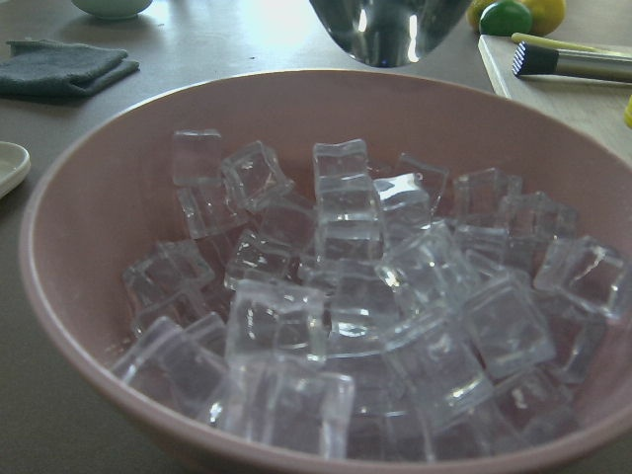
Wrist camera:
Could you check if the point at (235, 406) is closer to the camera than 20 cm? yes
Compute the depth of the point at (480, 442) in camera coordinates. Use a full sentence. In camera coordinates, the point at (480, 442) has a depth of 11.3 cm.
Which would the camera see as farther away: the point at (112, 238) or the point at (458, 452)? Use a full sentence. As for the point at (112, 238) and the point at (458, 452), the farther away is the point at (112, 238).
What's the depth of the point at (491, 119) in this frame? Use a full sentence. From the lens, the point at (491, 119) is about 20.6 cm away.
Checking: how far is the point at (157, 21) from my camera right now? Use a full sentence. The distance between the lens and the point at (157, 21) is 64.2 cm.
